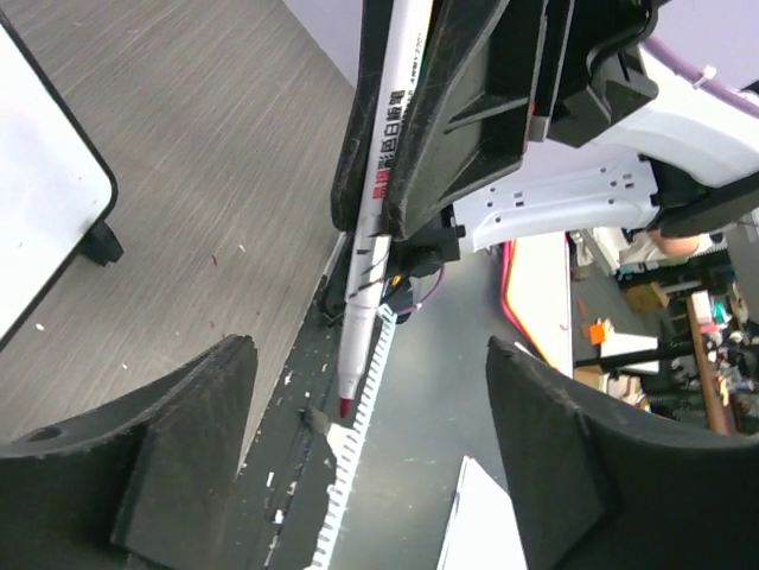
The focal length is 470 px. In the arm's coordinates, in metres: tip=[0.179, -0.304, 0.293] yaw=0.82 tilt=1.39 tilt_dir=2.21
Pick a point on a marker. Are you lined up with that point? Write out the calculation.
Marker: pixel (409, 20)
Going straight down, the gripper lands at: (89, 431)
Offset right in the picture ≈ -0.033 m, after correcting for the viewing angle (in raw pixels, the point is right of the landing spot)
Offset up in the picture ≈ 0.076 m
Picture right, in the arm's axes = (cos(yaw), sin(yaw)) = (cos(0.82), sin(0.82)) = (0.682, 0.731)
Picture up, in the arm's axes = (-sin(yaw), cos(yaw)) = (-0.731, 0.682)
Move = offset right · picture right + offset up · picture up = -0.033 · (0.682, 0.731) + 0.076 · (-0.731, 0.682) = (-0.078, 0.028) m
Goal = tip + move = (0.179, -0.304) + (-0.078, 0.028) = (0.101, -0.276) m
Length of the move = √((-0.078)² + 0.028²) = 0.083 m
Lined up (within 0.02 m)? 0.083 ≥ 0.02, so no
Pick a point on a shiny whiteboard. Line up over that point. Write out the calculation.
Shiny whiteboard: pixel (56, 183)
Going straight down, the gripper lands at: (89, 431)
Offset right in the picture ≈ -0.071 m
Offset up in the picture ≈ 0.144 m
Picture right, in the arm's axes = (cos(yaw), sin(yaw)) = (cos(0.82), sin(0.82)) = (0.682, 0.731)
Picture up, in the arm's axes = (-sin(yaw), cos(yaw)) = (-0.731, 0.682)
Move = offset right · picture right + offset up · picture up = -0.071 · (0.682, 0.731) + 0.144 · (-0.731, 0.682) = (-0.154, 0.046) m
Goal = tip + move = (0.179, -0.304) + (-0.154, 0.046) = (0.025, -0.258) m
Length of the move = √((-0.154)² + 0.046²) = 0.161 m
Lined up before moving (within 0.02 m)? 0.161 ≥ 0.02, so no
